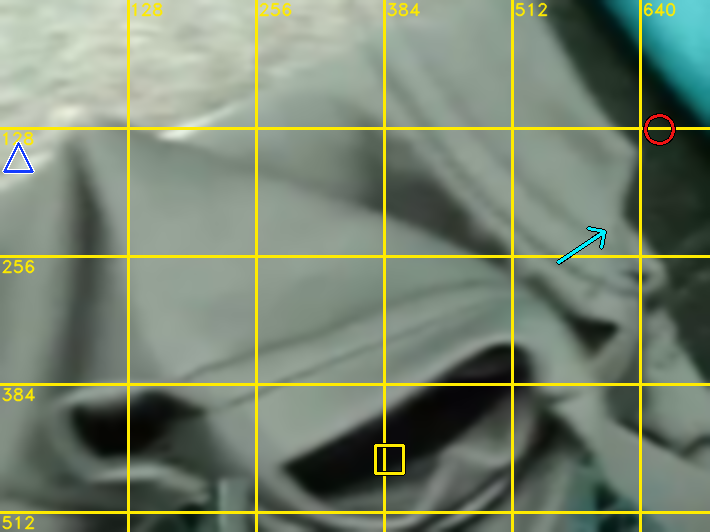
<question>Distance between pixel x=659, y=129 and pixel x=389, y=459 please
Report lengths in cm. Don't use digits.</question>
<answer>Nine centimetres</answer>
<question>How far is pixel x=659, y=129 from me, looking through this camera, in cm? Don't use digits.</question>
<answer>Twenty-one centimetres</answer>
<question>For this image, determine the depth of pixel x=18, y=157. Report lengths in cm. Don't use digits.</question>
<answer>Nineteen centimetres</answer>
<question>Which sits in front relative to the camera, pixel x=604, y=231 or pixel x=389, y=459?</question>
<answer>Pixel x=389, y=459</answer>
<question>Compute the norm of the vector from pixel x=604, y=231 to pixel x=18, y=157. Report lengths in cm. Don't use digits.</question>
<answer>Ten centimetres</answer>
